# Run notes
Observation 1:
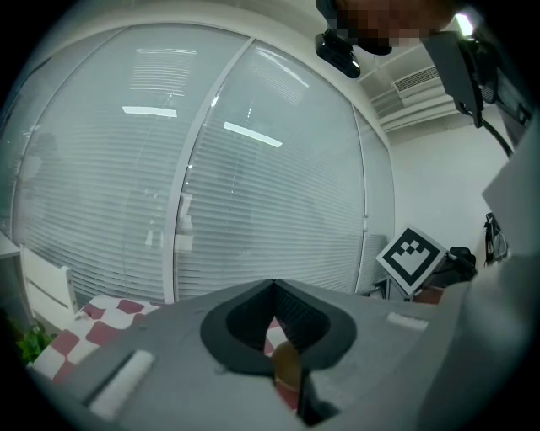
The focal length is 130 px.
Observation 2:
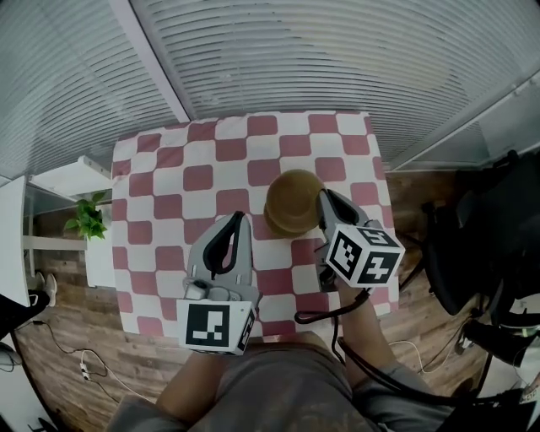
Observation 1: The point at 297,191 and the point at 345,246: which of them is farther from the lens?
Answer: point at 345,246
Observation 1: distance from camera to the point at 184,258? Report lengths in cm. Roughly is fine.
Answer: 34
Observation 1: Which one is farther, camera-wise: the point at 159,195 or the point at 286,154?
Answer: point at 286,154
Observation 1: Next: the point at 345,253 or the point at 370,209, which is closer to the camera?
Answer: point at 345,253
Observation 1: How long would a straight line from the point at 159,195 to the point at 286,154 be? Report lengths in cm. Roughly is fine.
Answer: 50
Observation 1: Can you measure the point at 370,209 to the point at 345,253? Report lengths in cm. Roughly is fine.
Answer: 47
